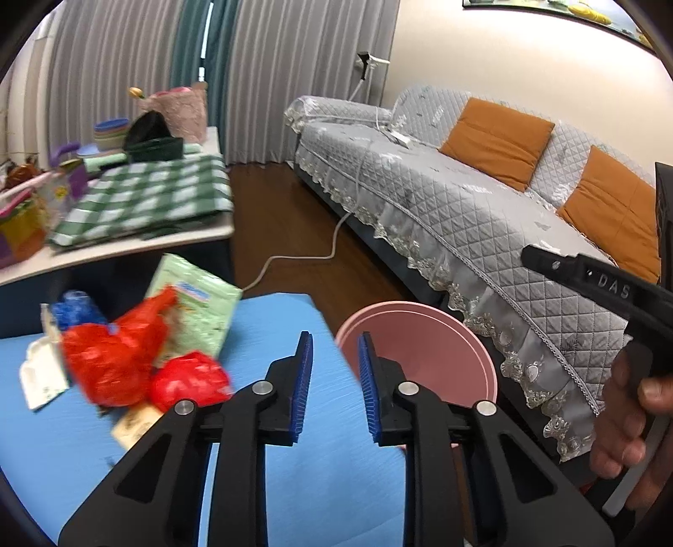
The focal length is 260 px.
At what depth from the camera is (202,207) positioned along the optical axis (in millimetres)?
250

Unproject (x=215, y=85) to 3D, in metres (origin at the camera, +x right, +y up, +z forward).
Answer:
(-0.875, 1.361, 1.345)

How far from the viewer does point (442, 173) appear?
70.4cm

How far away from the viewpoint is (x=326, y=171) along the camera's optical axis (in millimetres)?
1177

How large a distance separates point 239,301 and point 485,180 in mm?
929

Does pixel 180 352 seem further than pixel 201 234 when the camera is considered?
No

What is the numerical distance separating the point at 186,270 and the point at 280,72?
202.8cm

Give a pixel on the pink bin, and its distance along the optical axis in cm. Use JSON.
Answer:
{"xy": [425, 349], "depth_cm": 44.3}

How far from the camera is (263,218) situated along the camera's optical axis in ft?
3.840

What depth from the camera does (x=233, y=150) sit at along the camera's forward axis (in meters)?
1.777

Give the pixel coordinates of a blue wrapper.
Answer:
(78, 309)

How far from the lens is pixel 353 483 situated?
16.9 cm

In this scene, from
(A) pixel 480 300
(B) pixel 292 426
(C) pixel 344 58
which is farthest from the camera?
(C) pixel 344 58

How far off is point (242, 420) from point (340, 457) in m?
0.179

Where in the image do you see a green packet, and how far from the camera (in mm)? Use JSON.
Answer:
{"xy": [198, 312], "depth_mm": 232}

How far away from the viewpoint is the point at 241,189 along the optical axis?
144.5cm

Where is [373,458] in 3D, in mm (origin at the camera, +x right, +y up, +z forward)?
(33, -167, 190)

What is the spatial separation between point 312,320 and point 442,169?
706mm

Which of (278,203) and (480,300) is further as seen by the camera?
(278,203)

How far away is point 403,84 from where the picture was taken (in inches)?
64.61
